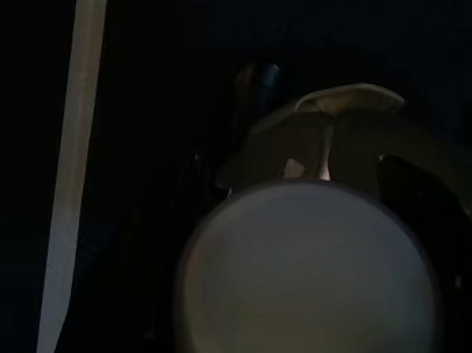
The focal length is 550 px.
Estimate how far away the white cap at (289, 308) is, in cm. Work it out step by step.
Actual size ≈ 3.6 cm
Opposite edges: (174, 308), (442, 308)
Size in pixels = 442 - 174 = 268 px
Depth = focal length · actual size / size in pixels = 550 · 3.6 / 268 = 7.4 cm
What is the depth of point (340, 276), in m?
0.076
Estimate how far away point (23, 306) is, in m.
0.631
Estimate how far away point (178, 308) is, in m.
0.074
